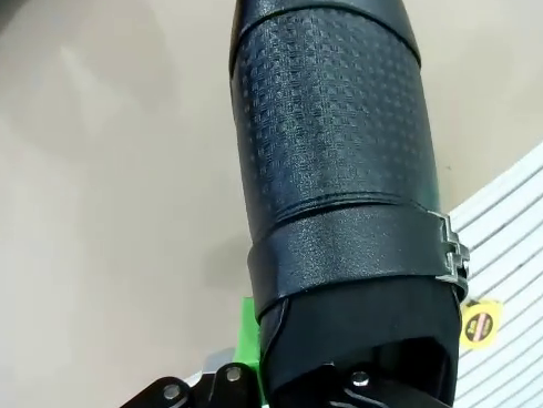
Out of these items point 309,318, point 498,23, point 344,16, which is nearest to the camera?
point 309,318

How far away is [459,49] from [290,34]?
22.0cm

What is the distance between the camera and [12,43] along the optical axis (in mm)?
287

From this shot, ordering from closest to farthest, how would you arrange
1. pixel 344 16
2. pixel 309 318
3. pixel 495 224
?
pixel 309 318, pixel 344 16, pixel 495 224

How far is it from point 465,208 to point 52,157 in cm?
42.7

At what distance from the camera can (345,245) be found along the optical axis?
0.102 metres

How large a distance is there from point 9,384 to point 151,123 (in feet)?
1.031

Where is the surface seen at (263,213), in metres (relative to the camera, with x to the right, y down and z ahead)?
(-0.002, 0.003, 0.119)

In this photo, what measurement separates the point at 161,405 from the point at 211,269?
0.699 ft

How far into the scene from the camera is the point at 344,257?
0.101 m

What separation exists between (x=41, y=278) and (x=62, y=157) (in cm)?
11.0

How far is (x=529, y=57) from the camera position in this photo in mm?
275

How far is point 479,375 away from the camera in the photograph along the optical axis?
0.456 meters

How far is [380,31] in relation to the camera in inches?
4.98

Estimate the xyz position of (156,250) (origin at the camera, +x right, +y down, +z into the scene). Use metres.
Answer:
(-0.090, 0.036, 0.306)

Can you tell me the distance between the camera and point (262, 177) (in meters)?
0.121

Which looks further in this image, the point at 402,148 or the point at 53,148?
the point at 53,148

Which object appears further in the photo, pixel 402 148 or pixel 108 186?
pixel 108 186

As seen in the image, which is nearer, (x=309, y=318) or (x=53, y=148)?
(x=309, y=318)

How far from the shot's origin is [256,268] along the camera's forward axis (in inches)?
4.58

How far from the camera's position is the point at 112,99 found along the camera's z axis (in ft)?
0.956

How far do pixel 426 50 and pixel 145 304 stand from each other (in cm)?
30.0

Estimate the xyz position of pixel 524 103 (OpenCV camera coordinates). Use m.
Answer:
(0.209, -0.083, 0.281)
